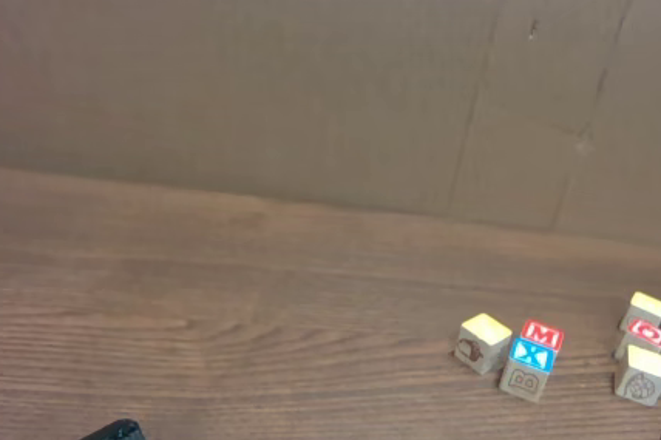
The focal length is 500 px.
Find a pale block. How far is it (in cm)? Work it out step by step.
Position in the image: (485, 334)
Edge pixels: (468, 365), (497, 322)
Apparent size = √((497 - 468)² + (365 - 322)²) = 52 px
Actual size ≈ 4.0 cm
Distance from the camera = focal length · actual size / apparent size = 500 · 4.0 / 52 = 38.5 cm
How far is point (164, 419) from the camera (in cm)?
29.3
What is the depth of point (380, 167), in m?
0.598
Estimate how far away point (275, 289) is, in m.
0.428
